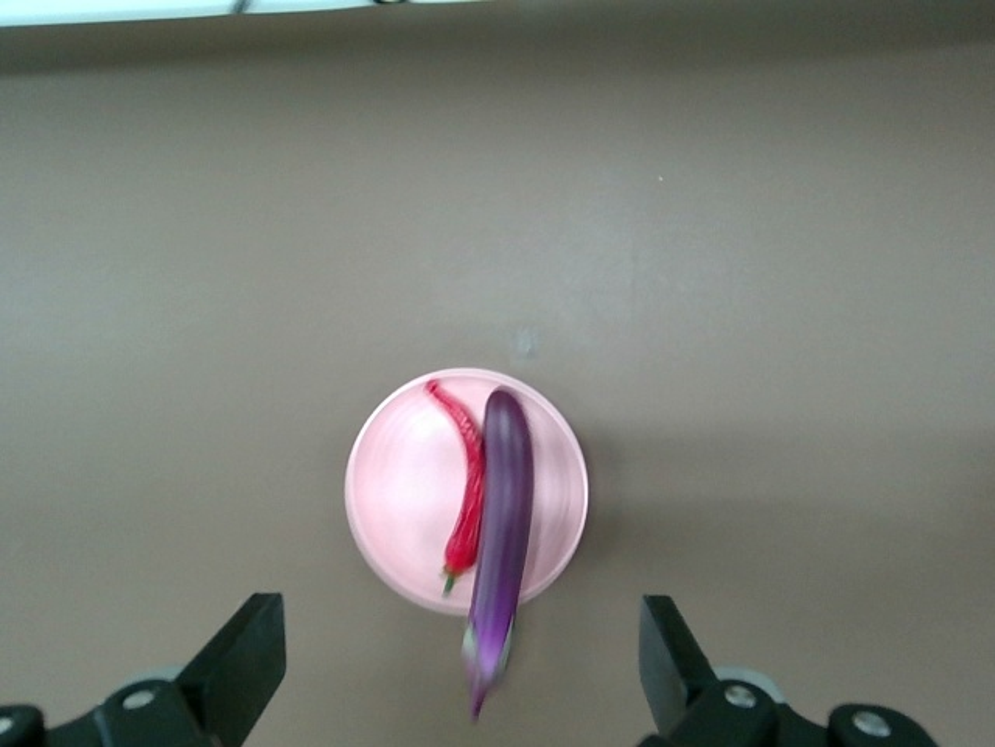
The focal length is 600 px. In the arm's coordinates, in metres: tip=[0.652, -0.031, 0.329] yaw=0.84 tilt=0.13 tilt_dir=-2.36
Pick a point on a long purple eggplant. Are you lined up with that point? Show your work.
Long purple eggplant: at (506, 522)
Spot straight below the gripper: (541, 423)
Error right in the picture ≈ -0.023 m
Error up in the picture ≈ -0.066 m
Picture right, in the arm's axes = (cos(yaw), sin(yaw)) = (cos(0.84), sin(0.84)) = (0.667, 0.745)
Picture up, in the arm's axes = (-sin(yaw), cos(yaw)) = (-0.745, 0.667)
Move = error right × picture right + error up × picture up = -0.023 × (0.667, 0.745) + (-0.066) × (-0.745, 0.667) = (0.034, -0.061) m
Target = tip + move = (0.652, -0.031) + (0.034, -0.061) = (0.686, -0.092) m
Length of the move = √(0.034² + (-0.061)²) = 0.070 m
Lined up (within 0.02 m)? 0.070 ≥ 0.02, so no
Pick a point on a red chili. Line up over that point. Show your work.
Red chili: at (464, 540)
Spot straight below the gripper: (541, 423)
Error right in the picture ≈ -0.062 m
Error up in the picture ≈ -0.093 m
Picture right, in the arm's axes = (cos(yaw), sin(yaw)) = (cos(0.84), sin(0.84)) = (0.667, 0.745)
Picture up, in the arm's axes = (-sin(yaw), cos(yaw)) = (-0.745, 0.667)
Move = error right × picture right + error up × picture up = -0.062 × (0.667, 0.745) + (-0.093) × (-0.745, 0.667) = (0.028, -0.108) m
Target = tip + move = (0.652, -0.031) + (0.028, -0.108) = (0.680, -0.139) m
Length of the move = √(0.028² + (-0.108)²) = 0.112 m
Lined up already (within 0.02 m)? 0.112 ≥ 0.02, so no
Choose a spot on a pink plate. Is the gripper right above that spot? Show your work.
Pink plate: at (406, 473)
Spot straight below the gripper: (541, 423)
Error right in the picture ≈ -0.114 m
Error up in the picture ≈ -0.043 m
Picture right, in the arm's axes = (cos(yaw), sin(yaw)) = (cos(0.84), sin(0.84)) = (0.667, 0.745)
Picture up, in the arm's axes = (-sin(yaw), cos(yaw)) = (-0.745, 0.667)
Move = error right × picture right + error up × picture up = -0.114 × (0.667, 0.745) + (-0.043) × (-0.745, 0.667) = (-0.044, -0.114) m
Target = tip + move = (0.652, -0.031) + (-0.044, -0.114) = (0.608, -0.145) m
Length of the move = √((-0.044)² + (-0.114)²) = 0.122 m
Lined up (within 0.02 m)? 0.122 ≥ 0.02, so no
